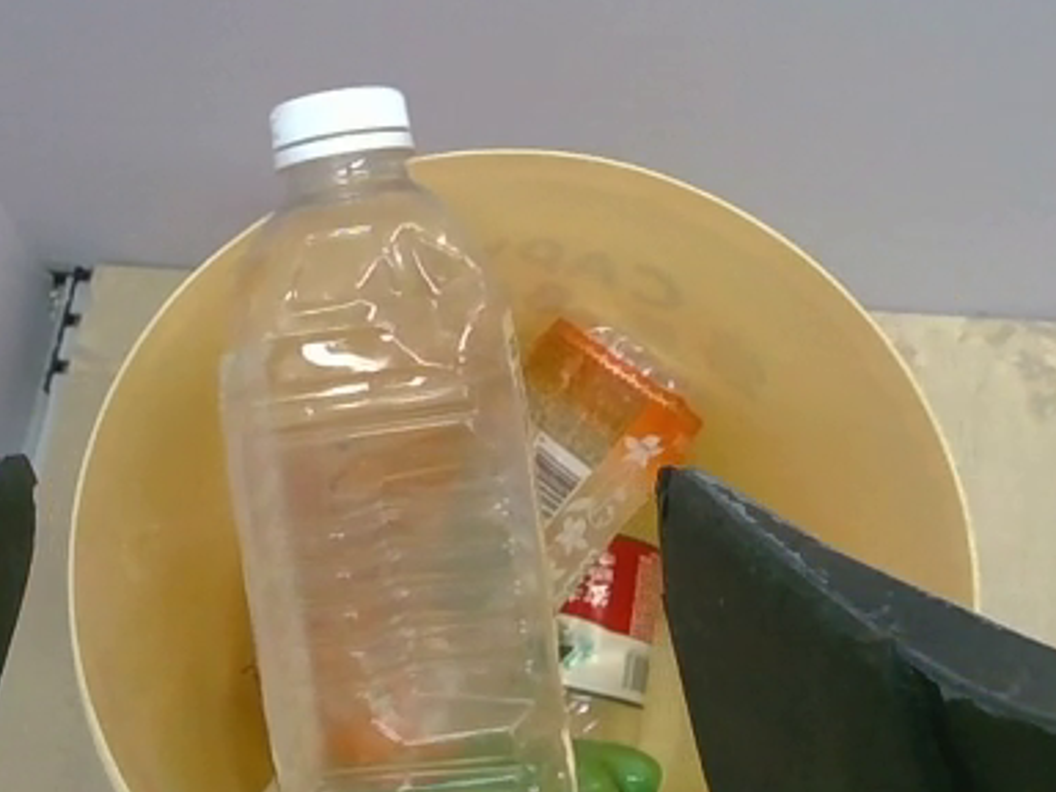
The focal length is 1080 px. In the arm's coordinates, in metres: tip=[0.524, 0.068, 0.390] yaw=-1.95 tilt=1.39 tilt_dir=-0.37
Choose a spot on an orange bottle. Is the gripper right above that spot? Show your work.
Orange bottle: at (609, 419)
Going straight down, the gripper lands at: (390, 713)
Offset right in the image ≈ 0.071 m
Offset up in the image ≈ 0.098 m
Image right, in the arm's axes = (cos(yaw), sin(yaw)) = (cos(-1.95), sin(-1.95)) = (-0.370, -0.929)
Image up, in the arm's axes = (-sin(yaw), cos(yaw)) = (0.929, -0.370)
Move = offset right × image right + offset up × image up = 0.071 × (-0.370, -0.929) + 0.098 × (0.929, -0.370) = (0.065, -0.102) m
Target = tip + move = (0.524, 0.068) + (0.065, -0.102) = (0.589, -0.034) m
Distance to move = √(0.065² + (-0.102)²) = 0.121 m
Lined up (within 0.02 m)? 0.121 ≥ 0.02, so no
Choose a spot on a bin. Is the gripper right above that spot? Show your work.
Bin: at (823, 367)
Going straight down, the gripper lands at: (390, 713)
Offset right in the image ≈ 0.131 m
Offset up in the image ≈ 0.098 m
Image right, in the arm's axes = (cos(yaw), sin(yaw)) = (cos(-1.95), sin(-1.95)) = (-0.370, -0.929)
Image up, in the arm's axes = (-sin(yaw), cos(yaw)) = (0.929, -0.370)
Move = offset right × image right + offset up × image up = 0.131 × (-0.370, -0.929) + 0.098 × (0.929, -0.370) = (0.043, -0.158) m
Target = tip + move = (0.524, 0.068) + (0.043, -0.158) = (0.567, -0.090) m
Distance to move = √(0.043² + (-0.158)²) = 0.164 m
Lined up (within 0.02 m)? 0.164 ≥ 0.02, so no
